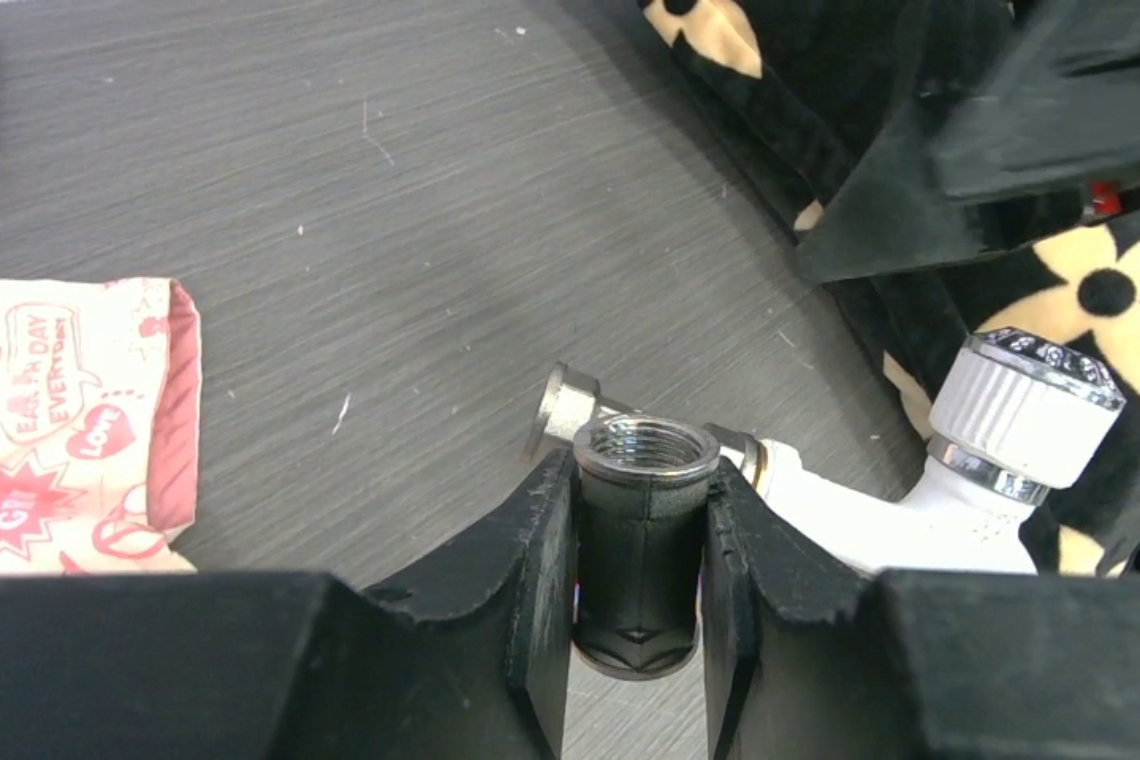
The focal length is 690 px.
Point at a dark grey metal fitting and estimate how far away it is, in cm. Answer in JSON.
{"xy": [642, 547], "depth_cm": 11.8}
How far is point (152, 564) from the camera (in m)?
0.277
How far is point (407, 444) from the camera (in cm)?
38.4
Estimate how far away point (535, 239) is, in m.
0.473
